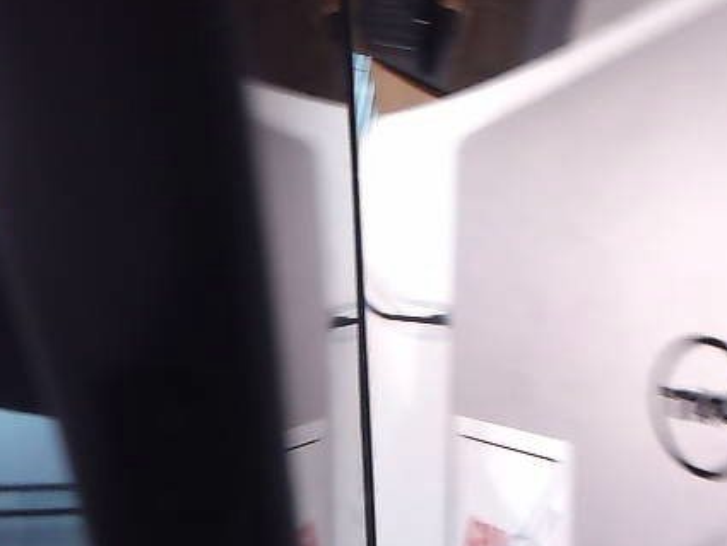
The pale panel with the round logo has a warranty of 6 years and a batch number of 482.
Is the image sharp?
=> No, the image is blurry, and the pale surfaces are very bright.
Roughly how far is the spot at (596, 124) from the spot at (503, 165) in the actual scene?
=> The distance of the spot at (596, 124) from the spot at (503, 165) is about 64mm.
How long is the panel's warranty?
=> The panel's warranty is 6 years.
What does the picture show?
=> A blurry close-up of a pale grey and white object with a round dark logo, beside a thin dark vertical line and a wide black shape on the left.
Next, the distance between the spot near (108, 303) and the spot at (602, 509).
=> The estimated distance from the spot at (602, 509) to the spot near (108, 303) is 235mm.
does the spot near (108, 303) exceed 24mm in distance from the camera
=> Yes.
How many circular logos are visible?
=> One
